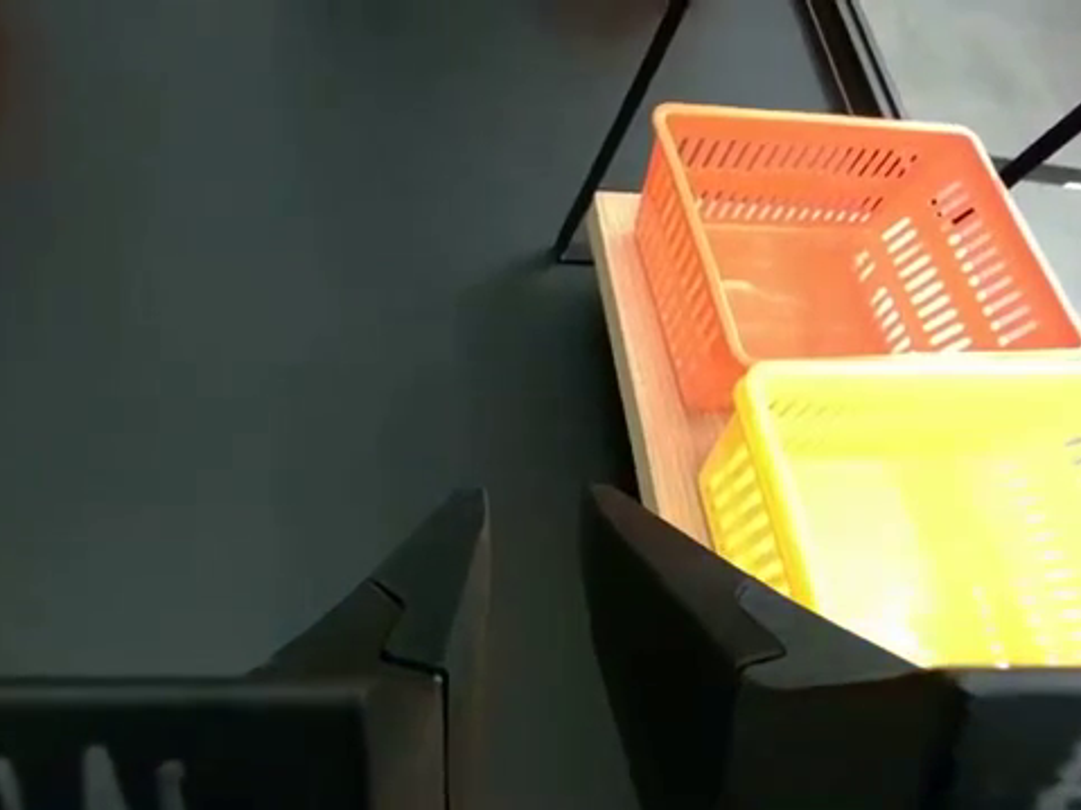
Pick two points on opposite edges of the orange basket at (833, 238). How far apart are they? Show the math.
True size ≈ 14.9 cm
Opposite edges: (643, 265), (1014, 209)
Apparent size = √((1014 - 643)² + (265 - 209)²) = 375 px
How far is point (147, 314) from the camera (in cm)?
29.9
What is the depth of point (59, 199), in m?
0.313
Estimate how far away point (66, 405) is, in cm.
27.6
